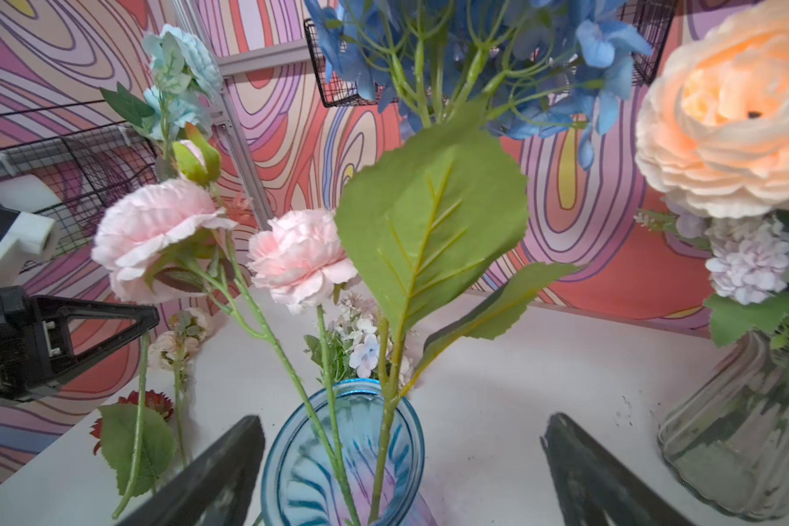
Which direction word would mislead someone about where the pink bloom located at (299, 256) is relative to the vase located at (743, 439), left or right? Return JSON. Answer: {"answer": "right"}
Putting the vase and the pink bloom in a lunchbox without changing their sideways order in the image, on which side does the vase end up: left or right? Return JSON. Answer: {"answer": "right"}
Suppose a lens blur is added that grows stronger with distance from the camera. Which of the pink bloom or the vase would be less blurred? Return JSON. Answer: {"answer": "the pink bloom"}
